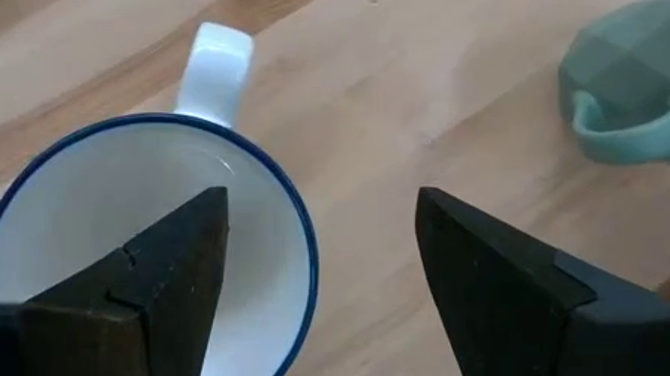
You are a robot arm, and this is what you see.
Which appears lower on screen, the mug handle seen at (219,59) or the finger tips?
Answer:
the finger tips
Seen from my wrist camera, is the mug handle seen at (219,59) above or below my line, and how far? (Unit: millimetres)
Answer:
27 mm up
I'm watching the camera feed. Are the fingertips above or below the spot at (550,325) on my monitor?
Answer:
above
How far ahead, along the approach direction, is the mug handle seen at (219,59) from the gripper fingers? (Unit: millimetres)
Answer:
33 mm
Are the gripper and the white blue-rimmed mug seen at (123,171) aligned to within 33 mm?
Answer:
no
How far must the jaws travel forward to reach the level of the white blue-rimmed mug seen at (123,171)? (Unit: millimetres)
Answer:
11 mm
